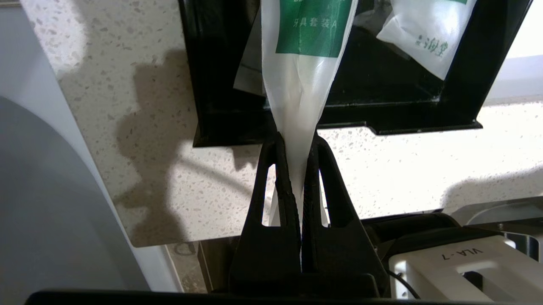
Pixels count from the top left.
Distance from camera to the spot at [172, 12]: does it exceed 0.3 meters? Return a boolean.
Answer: false
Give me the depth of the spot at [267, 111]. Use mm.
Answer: 220 millimeters
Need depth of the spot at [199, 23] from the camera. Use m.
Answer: 0.188 meters
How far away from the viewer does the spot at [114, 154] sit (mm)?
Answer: 232 millimeters
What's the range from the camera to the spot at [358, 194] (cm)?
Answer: 29.5 centimeters
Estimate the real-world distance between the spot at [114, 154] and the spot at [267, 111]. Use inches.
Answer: 5.4 inches
